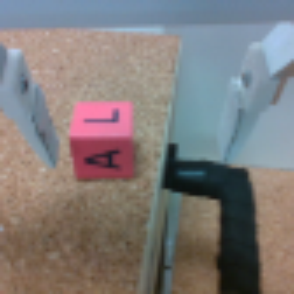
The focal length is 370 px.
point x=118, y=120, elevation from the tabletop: 4 cm
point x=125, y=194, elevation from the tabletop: 0 cm
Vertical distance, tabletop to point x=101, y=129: 4 cm
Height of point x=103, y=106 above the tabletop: 4 cm
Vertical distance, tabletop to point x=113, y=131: 4 cm
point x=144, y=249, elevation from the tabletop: 0 cm
